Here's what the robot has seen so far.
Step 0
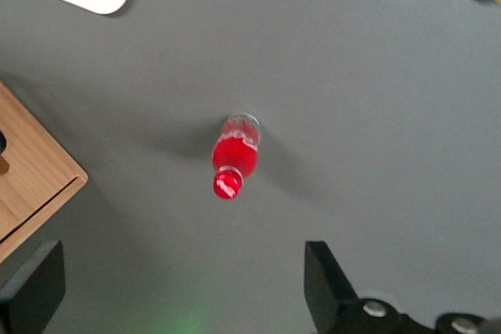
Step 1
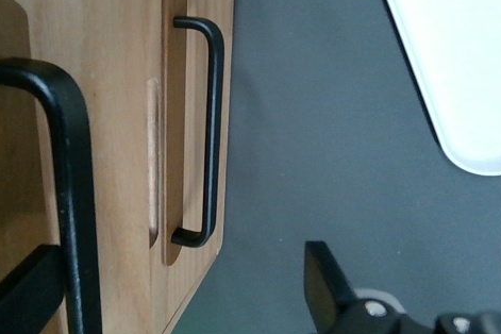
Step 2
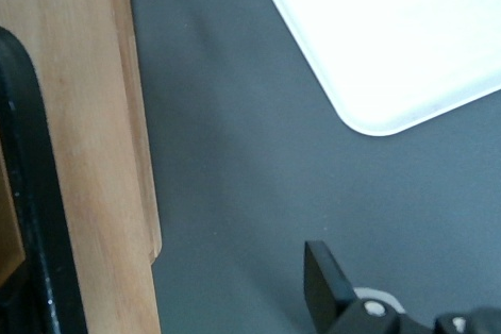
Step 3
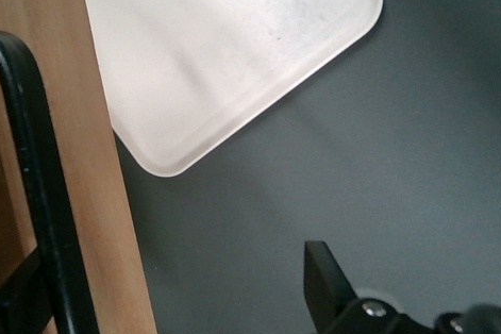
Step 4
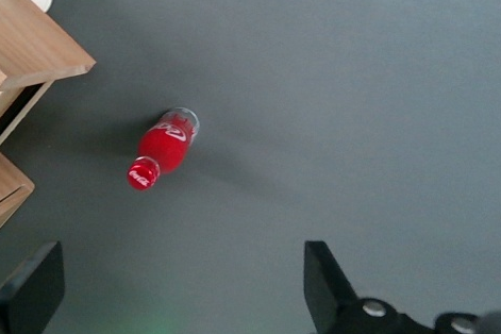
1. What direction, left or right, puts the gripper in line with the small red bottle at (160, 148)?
Left.
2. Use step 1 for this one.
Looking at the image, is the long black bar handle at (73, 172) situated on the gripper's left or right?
Left.
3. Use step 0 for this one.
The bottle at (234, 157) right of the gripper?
Yes.
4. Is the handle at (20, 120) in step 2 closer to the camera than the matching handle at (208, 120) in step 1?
Yes.
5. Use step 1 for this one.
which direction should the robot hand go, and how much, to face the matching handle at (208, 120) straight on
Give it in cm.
Right by 1.2 centimeters, then up by 2.9 centimeters.
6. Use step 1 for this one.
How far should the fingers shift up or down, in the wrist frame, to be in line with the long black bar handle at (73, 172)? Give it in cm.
Up by 3.4 centimeters.
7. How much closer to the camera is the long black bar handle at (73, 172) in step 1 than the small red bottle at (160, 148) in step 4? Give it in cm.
30.9 centimeters.
